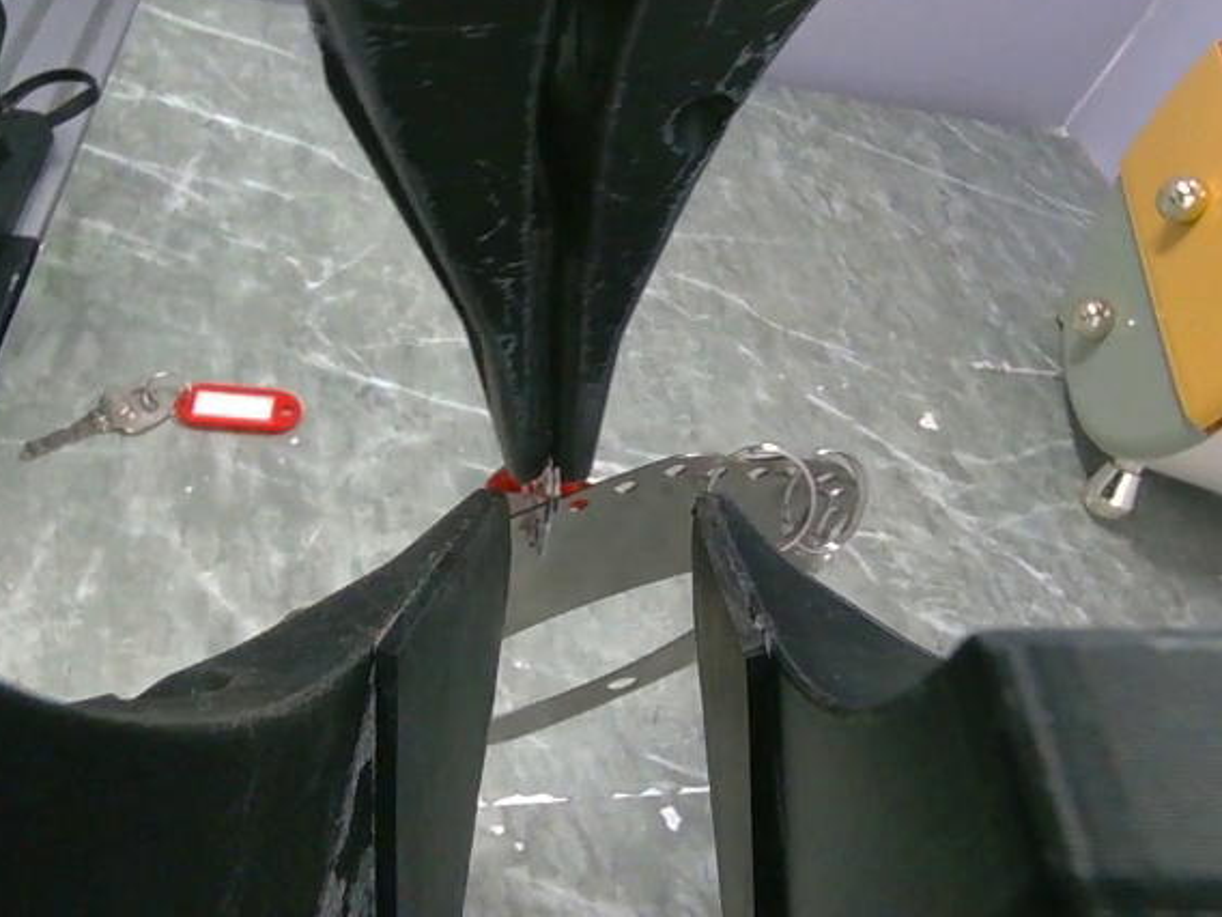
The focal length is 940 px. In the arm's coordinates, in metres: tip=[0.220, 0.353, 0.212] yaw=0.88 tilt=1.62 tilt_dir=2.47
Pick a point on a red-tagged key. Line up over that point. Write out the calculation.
Red-tagged key: at (244, 410)
Where the gripper would land: (602, 513)
Gap right in the image ≈ -0.110 m
Gap up in the image ≈ 0.170 m
Image right, in the arm's axes = (cos(yaw), sin(yaw)) = (cos(0.88), sin(0.88)) = (0.637, 0.771)
Image up, in the arm's axes = (-sin(yaw), cos(yaw)) = (-0.771, 0.637)
Move = gap right * image right + gap up * image up = -0.110 * (0.637, 0.771) + 0.170 * (-0.771, 0.637) = (-0.201, 0.023) m
Target = tip + move = (0.220, 0.353) + (-0.201, 0.023) = (0.019, 0.376) m
Distance to move = sqrt((-0.201)^2 + 0.023^2) = 0.202 m
Lined up before moving (within 0.02 m)? 0.202 >= 0.02, so no
